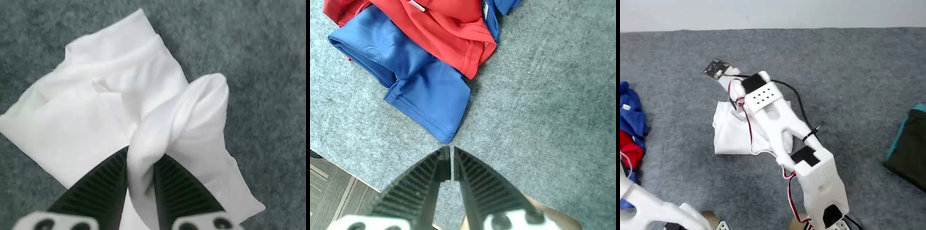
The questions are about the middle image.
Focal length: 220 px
Give an estimate of the distance between the blue shirt at (424, 91) and the red shirt at (444, 23). Use centimeters. Digits only.
8.3
Give me the range from the camera to the blue shirt at (424, 91). Use centimeters. Digits only.
26.3
If I'm looking through this camera, how far away is the red shirt at (444, 23) in centimeters? Digits only.
21.4
